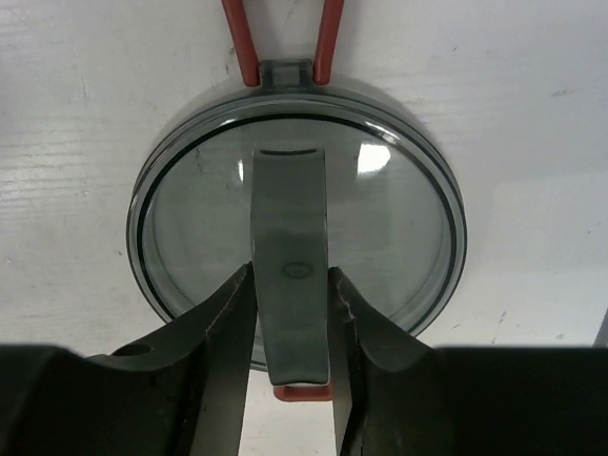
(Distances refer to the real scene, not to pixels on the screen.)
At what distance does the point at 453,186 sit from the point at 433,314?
0.07 metres

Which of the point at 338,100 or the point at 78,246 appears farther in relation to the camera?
the point at 78,246

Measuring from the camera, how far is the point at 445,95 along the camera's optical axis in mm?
150

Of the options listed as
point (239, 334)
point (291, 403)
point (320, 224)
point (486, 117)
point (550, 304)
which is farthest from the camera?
point (291, 403)

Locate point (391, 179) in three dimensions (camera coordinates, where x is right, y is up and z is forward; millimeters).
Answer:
(36, 20, 167)

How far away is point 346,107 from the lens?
0.476ft

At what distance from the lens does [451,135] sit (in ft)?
0.52

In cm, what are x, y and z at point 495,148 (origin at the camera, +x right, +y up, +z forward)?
(7.6, 3.2, 16.2)

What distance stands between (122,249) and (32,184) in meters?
0.04

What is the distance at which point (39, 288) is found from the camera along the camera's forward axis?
0.21m

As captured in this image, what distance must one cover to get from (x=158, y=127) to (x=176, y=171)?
0.02 meters

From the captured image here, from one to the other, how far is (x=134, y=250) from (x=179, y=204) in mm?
29

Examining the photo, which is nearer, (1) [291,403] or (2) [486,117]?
(2) [486,117]

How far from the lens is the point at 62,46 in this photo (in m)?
0.14

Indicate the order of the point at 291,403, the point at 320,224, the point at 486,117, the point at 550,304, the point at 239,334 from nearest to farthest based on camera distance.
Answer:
the point at 239,334 < the point at 320,224 < the point at 486,117 < the point at 550,304 < the point at 291,403

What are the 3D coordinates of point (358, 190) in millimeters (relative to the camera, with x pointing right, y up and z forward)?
(23, 16, 171)

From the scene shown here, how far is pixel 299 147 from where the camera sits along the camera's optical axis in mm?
160

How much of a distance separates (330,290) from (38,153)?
0.13 metres

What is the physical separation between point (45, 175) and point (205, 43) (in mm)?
89

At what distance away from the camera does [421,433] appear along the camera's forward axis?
1.69 inches

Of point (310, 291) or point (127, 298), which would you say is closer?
point (310, 291)

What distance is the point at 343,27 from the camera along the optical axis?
0.14 meters

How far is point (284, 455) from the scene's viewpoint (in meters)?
0.29
